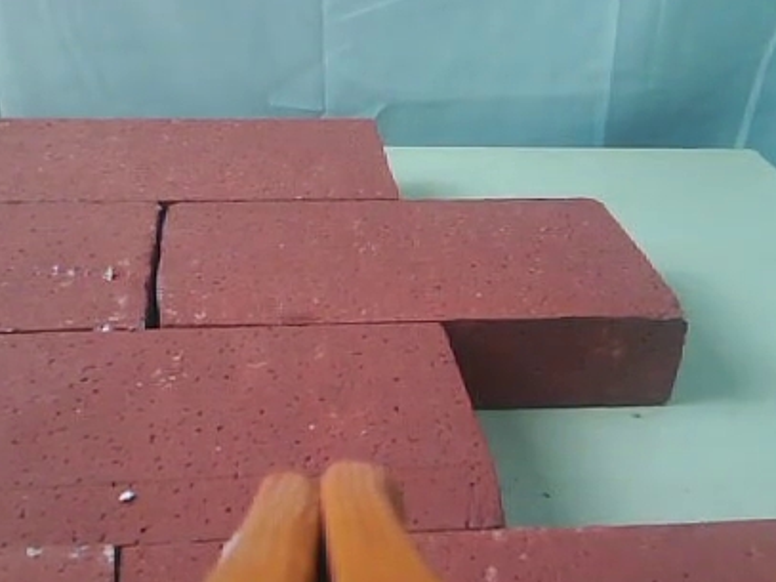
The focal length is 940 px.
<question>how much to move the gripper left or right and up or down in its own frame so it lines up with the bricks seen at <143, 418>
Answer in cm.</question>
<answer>Left 6.5 centimeters and down 9.2 centimeters.</answer>
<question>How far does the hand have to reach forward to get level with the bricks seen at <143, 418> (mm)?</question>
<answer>205 millimeters.</answer>
